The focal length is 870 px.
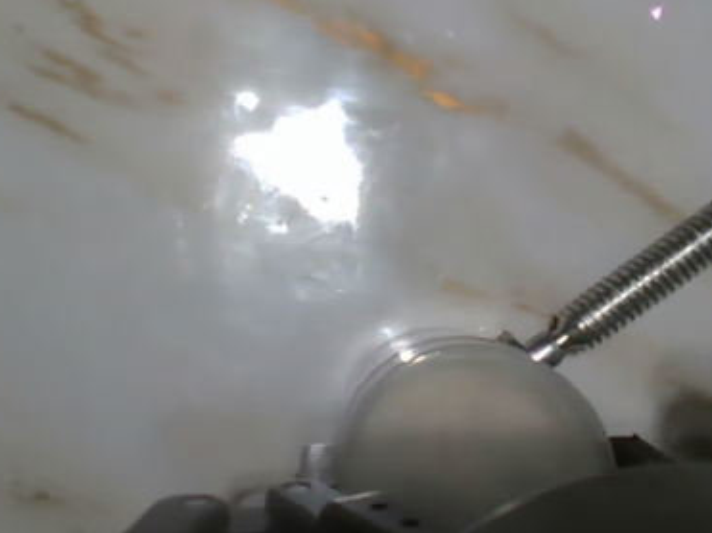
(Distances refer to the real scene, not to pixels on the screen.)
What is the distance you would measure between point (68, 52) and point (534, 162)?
0.158 m

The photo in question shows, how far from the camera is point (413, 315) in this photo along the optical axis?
0.933 ft

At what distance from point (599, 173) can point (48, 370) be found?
19.1 cm

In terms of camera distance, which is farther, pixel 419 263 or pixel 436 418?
pixel 419 263

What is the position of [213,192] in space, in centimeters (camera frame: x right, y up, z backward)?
(-4.7, 2.4, -28.4)

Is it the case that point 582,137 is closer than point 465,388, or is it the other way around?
point 465,388

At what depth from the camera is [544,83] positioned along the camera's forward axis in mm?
287

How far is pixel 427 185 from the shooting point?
0.938ft

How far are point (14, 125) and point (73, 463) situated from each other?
113 millimetres

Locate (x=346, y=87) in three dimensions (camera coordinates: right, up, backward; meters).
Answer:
(-0.003, 0.059, -0.286)

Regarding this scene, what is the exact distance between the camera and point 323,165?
285mm

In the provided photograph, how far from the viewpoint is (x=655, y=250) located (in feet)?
0.907

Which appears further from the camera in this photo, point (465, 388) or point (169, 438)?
point (169, 438)

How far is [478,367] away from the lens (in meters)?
0.203

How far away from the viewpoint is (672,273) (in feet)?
0.898

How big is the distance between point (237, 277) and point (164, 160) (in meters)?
0.046

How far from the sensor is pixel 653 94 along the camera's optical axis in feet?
0.944

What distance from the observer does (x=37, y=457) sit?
0.917ft

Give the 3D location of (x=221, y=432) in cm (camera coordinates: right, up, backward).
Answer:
(-4.4, -5.4, -28.2)

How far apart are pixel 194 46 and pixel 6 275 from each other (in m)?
0.098

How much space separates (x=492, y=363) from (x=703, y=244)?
10.7cm
